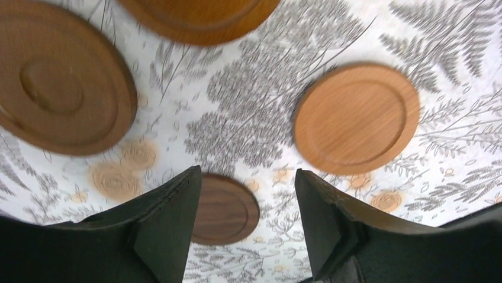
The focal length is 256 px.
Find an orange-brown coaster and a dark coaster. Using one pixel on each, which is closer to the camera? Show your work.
Orange-brown coaster: pixel (356, 118), depth ≈ 18.2 cm
Dark coaster: pixel (224, 209), depth ≈ 23.1 cm
Depths: 18.2 < 23.1
Closer to the camera: orange-brown coaster
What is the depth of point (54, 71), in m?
0.17
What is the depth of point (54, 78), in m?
0.17
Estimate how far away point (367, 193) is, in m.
0.23
